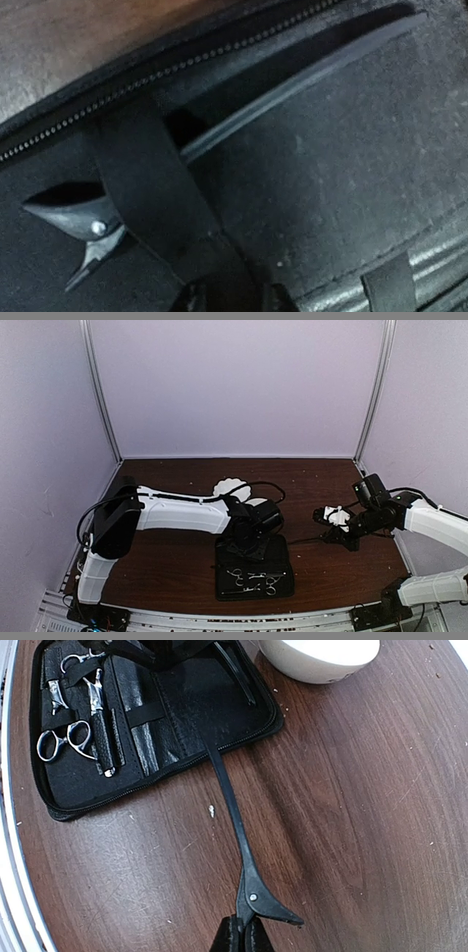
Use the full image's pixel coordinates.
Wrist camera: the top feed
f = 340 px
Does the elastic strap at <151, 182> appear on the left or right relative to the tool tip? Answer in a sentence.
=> From the hand's current position, the elastic strap at <151, 182> is to the left.
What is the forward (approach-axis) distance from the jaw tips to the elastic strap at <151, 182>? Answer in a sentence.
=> The elastic strap at <151, 182> lies ahead of the gripper tips, along the gripper axis, by 0.7 cm.
